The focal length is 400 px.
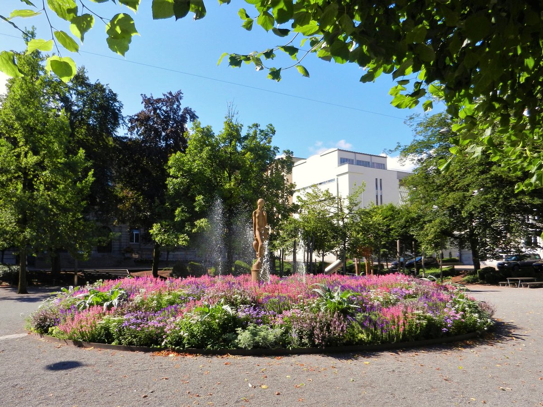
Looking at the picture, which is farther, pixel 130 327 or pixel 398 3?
pixel 130 327

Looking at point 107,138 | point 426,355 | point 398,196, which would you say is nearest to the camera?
point 426,355

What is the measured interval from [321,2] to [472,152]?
10.6ft

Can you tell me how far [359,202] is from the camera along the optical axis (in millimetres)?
30649

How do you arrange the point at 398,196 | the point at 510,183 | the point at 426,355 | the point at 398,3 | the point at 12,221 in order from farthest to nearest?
the point at 398,196 > the point at 510,183 > the point at 12,221 > the point at 426,355 > the point at 398,3

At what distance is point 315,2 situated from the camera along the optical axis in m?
3.34

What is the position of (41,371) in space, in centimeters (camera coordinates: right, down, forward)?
(-353, 259, 610)

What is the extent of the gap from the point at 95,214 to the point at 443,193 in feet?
89.2

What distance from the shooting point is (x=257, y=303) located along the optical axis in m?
9.23

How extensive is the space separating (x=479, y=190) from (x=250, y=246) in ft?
49.9

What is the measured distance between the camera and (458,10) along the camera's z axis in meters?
3.37

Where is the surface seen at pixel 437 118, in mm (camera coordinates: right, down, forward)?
(12175, -6261, 29140)

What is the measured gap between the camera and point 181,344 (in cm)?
742

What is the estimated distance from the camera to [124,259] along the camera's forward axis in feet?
149

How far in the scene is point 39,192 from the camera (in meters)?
20.2

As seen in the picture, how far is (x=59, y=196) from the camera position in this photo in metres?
20.6

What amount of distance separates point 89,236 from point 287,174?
13458 millimetres

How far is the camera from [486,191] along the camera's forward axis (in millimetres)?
24953

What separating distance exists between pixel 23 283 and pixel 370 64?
22507 mm

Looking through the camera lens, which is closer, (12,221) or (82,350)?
(82,350)

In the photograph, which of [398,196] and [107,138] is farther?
[398,196]

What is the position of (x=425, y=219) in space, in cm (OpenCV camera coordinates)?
(1124, 115, 2904)

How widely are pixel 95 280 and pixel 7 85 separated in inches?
583
